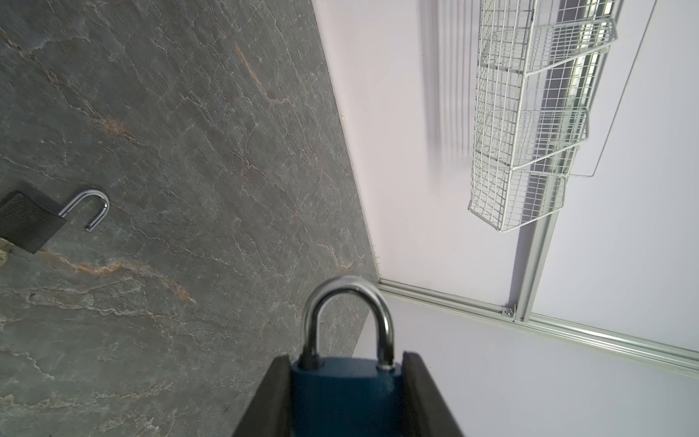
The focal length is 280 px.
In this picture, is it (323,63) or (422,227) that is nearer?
(323,63)

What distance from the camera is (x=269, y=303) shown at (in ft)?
1.428

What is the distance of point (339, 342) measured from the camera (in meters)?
0.682

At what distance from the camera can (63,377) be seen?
221 mm

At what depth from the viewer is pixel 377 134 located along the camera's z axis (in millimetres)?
603

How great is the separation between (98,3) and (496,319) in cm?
93.3

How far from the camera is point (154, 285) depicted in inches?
10.89

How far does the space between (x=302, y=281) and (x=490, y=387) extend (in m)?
0.536

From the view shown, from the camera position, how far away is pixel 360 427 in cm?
8.3

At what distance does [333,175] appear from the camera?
571 millimetres

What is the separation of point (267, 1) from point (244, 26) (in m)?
0.060

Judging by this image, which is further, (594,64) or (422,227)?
(422,227)

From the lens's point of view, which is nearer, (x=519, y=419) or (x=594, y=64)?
(x=594, y=64)

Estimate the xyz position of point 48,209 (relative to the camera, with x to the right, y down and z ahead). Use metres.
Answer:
(-0.219, -0.007, 0.197)

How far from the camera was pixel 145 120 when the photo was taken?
0.253 m

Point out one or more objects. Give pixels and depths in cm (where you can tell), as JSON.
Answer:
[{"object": "open black padlock", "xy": [22, 222], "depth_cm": 18.5}, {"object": "blue padlock", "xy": [346, 409], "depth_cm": 8.3}, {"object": "steel shackle", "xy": [346, 313]}]

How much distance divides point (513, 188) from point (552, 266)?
0.220 m

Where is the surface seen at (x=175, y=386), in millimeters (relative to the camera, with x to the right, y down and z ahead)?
(-193, 173, 308)
